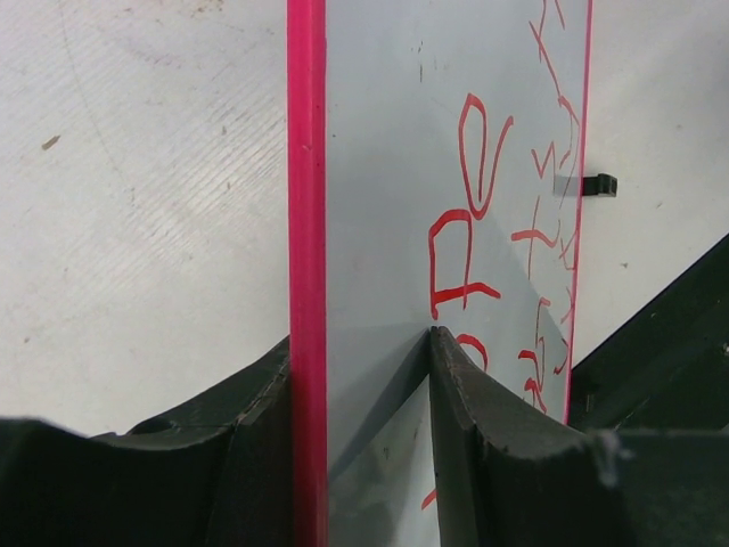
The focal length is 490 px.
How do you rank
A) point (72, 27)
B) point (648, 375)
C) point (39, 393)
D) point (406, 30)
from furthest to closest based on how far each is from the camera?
point (648, 375)
point (39, 393)
point (72, 27)
point (406, 30)

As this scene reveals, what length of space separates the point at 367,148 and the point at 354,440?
0.07m

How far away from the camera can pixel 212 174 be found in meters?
0.31

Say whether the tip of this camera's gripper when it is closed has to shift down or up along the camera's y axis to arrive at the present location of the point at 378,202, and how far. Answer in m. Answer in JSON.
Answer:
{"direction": "up", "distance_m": 0.036}

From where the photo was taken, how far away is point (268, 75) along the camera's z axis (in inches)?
12.14

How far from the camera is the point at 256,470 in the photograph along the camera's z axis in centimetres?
7.9

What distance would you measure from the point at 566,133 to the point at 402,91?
0.17 m

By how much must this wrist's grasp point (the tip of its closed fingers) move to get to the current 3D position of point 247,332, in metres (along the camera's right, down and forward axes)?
(-0.080, 0.020, 0.183)

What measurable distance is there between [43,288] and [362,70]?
0.29 m

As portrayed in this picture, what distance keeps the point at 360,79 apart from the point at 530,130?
0.12m

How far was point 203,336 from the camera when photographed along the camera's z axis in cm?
33.0

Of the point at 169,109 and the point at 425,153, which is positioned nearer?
the point at 425,153

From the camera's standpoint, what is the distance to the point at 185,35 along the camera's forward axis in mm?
300

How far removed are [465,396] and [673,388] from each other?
1.224ft

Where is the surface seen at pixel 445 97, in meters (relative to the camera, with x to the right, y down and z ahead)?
(0.024, -0.052, 0.146)

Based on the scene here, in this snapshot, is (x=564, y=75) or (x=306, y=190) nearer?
(x=306, y=190)

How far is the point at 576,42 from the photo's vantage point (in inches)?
10.83

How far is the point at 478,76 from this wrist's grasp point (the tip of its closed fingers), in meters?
0.09

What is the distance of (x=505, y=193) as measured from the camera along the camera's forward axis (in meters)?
0.19

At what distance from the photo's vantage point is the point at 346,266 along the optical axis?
0.11 metres

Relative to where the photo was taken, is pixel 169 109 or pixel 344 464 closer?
pixel 344 464

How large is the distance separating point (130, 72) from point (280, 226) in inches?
4.93

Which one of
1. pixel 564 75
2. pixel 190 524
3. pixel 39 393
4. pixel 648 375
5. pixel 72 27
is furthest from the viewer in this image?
pixel 648 375

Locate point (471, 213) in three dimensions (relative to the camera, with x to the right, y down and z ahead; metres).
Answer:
(0.036, -0.020, 0.164)

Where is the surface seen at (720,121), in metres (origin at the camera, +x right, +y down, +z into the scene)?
(0.261, -0.112, 0.345)

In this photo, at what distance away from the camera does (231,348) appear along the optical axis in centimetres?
33.3

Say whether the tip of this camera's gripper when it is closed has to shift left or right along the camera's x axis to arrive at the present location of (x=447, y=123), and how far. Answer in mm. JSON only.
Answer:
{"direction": "right", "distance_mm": 22}
